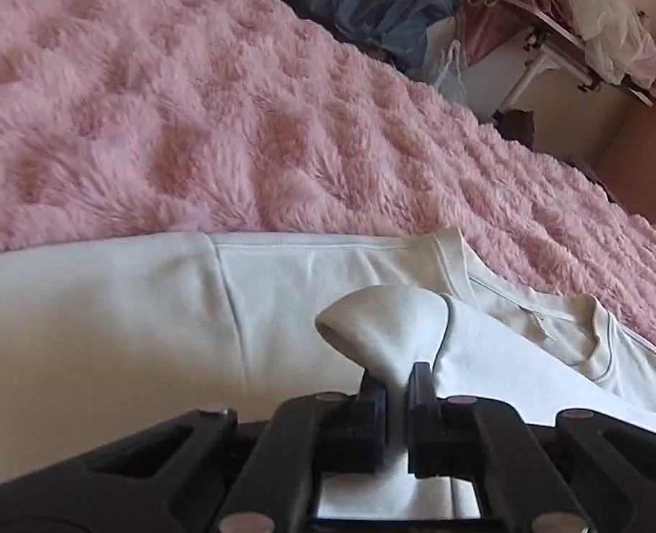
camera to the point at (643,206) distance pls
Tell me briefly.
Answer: Roughly 55.3 inches.
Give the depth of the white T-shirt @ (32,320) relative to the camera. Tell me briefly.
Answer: 7.6 inches or so.
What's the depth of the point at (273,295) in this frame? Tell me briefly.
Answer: The depth is 11.0 inches.
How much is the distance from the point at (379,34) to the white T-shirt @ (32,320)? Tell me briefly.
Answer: ~51.4 inches
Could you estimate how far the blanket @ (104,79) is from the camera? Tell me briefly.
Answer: 13.4 inches, roughly.
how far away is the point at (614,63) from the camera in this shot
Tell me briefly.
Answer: Depth: 46.2 inches.
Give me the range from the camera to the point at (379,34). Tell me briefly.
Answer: Approximately 51.5 inches.
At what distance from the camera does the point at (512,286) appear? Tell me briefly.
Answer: Somewhere near 16.2 inches.
